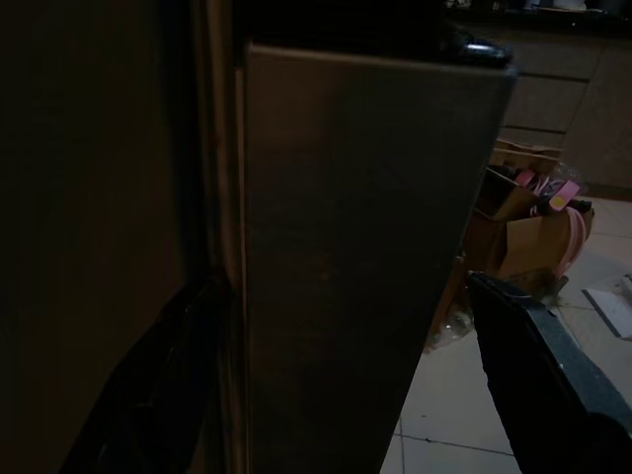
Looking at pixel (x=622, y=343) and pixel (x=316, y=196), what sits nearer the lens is pixel (x=316, y=196).
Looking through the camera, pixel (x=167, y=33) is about 7.3 centimetres away.
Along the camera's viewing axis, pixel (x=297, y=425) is 12.1 centimetres out.
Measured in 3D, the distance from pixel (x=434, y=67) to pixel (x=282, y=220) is 3.9 centimetres.
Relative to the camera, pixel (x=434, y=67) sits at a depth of 6.5 centimetres.
